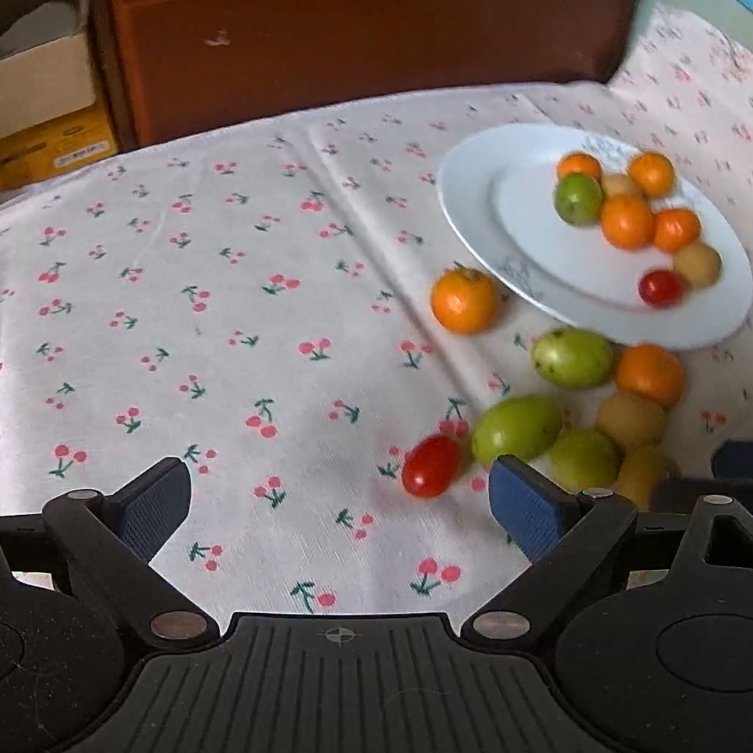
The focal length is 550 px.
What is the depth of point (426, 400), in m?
0.224
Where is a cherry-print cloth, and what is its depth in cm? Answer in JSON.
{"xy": [215, 299], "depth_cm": 26.1}
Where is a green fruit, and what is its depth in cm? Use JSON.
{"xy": [523, 426], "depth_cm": 19.2}
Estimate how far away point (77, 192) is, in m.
0.314
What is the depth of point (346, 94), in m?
0.380
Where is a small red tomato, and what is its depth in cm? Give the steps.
Position in the image: (433, 462)
Edges: (422, 497), (440, 435)
Apparent span = sqrt((440 - 422)^2 + (497 - 435)^2) = 65 px
Actual span: about 2.4 cm
Depth = focal length * actual span / apparent span = 550 * 2.4 / 65 = 20.3 cm
